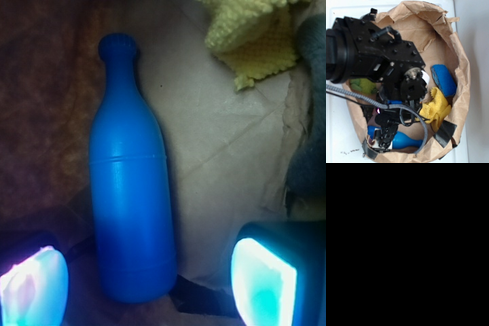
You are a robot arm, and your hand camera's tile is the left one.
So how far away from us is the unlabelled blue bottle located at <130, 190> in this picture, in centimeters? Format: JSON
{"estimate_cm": 8.6}
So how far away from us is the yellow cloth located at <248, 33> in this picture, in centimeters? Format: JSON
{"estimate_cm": 7.1}
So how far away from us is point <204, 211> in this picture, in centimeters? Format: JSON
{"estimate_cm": 10.1}
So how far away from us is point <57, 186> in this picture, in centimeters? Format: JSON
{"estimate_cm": 10.2}
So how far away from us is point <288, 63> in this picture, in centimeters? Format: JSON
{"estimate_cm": 8.0}
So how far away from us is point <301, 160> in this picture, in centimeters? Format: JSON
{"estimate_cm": 8.1}
